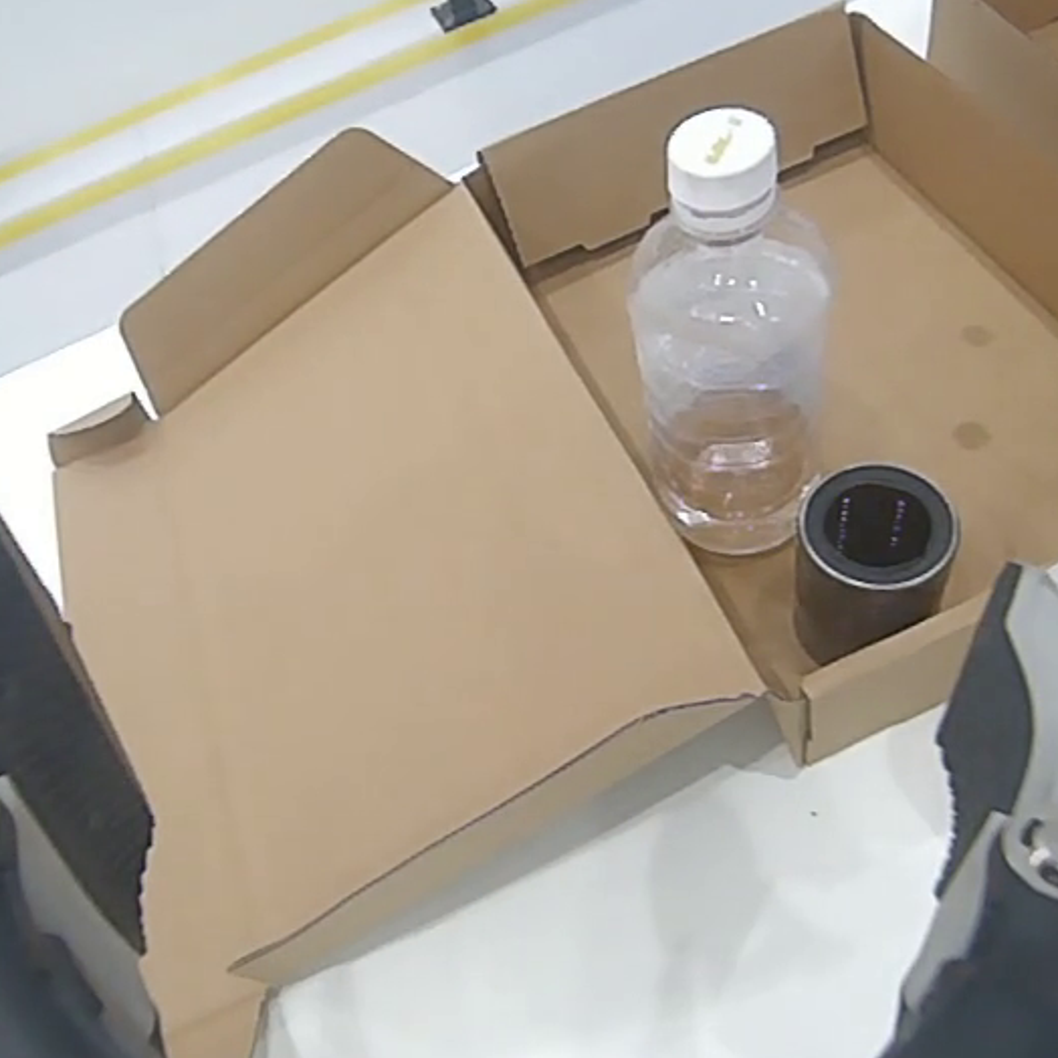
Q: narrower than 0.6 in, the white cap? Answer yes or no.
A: no
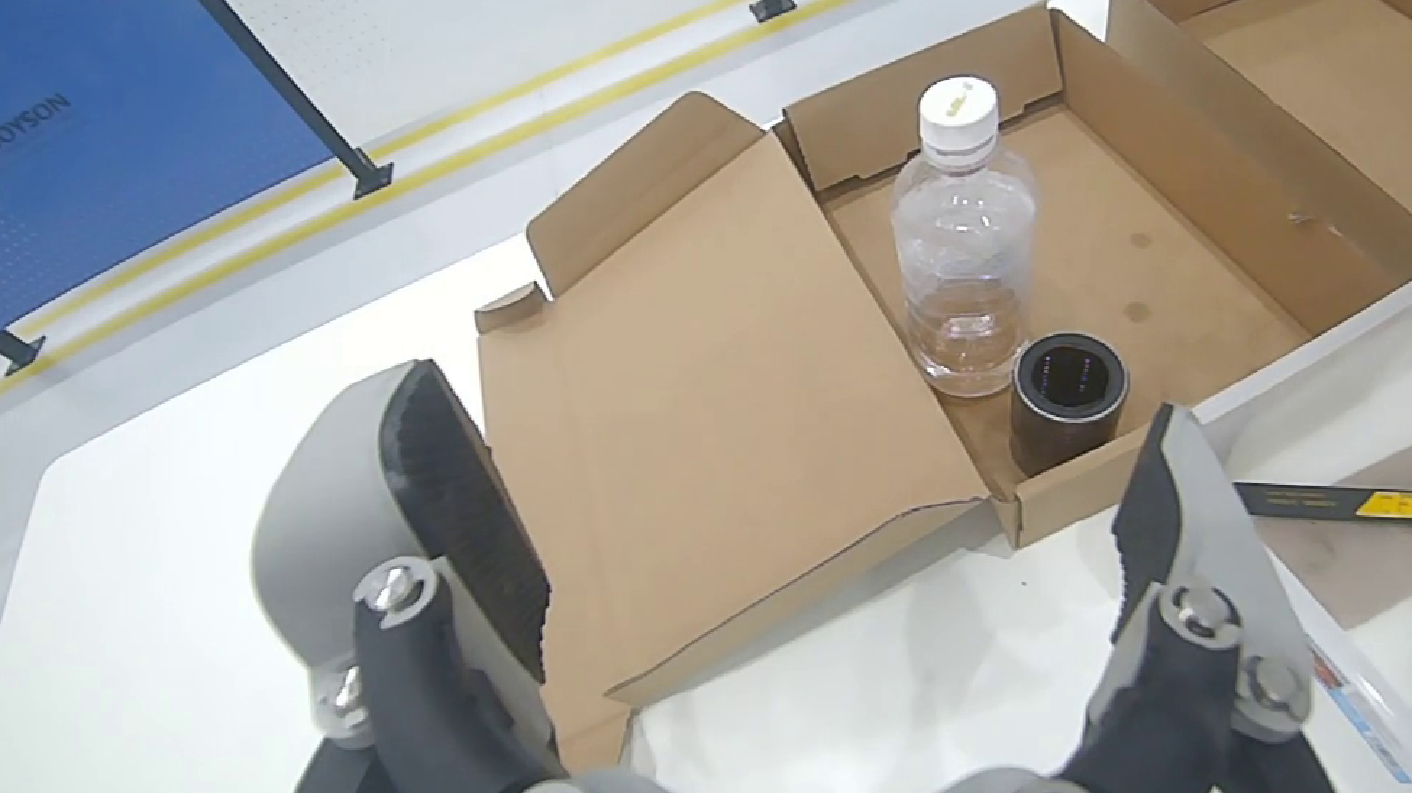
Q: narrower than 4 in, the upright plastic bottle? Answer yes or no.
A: yes
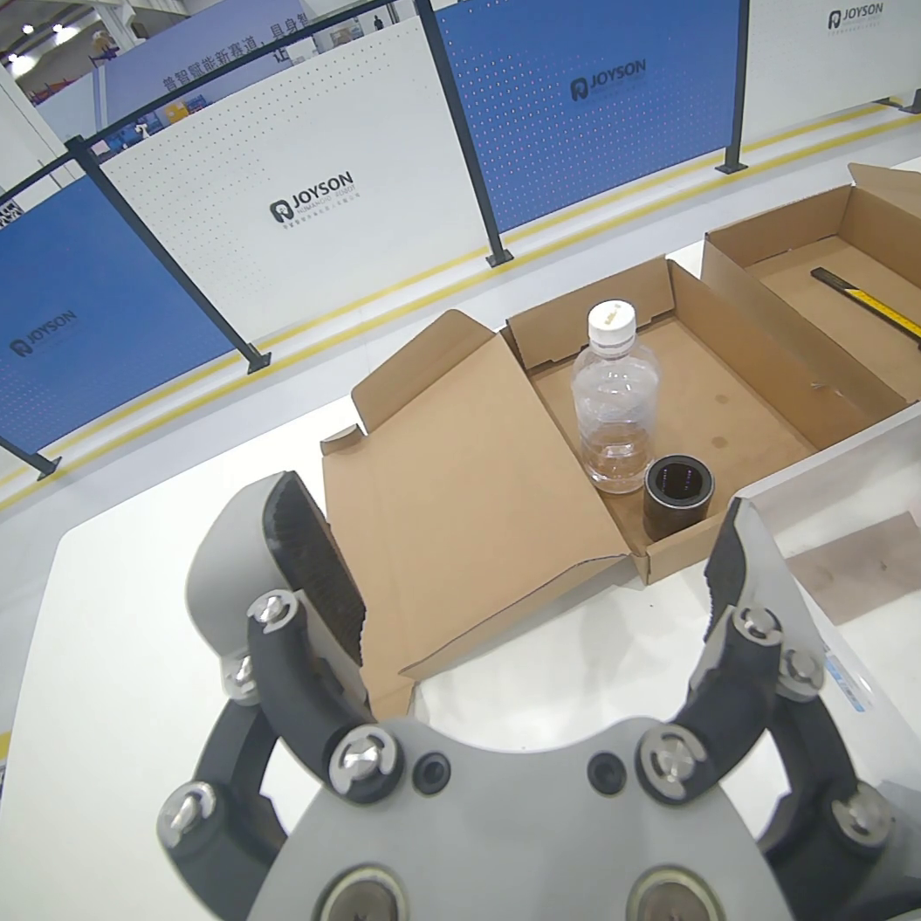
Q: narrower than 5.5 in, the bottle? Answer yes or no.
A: yes
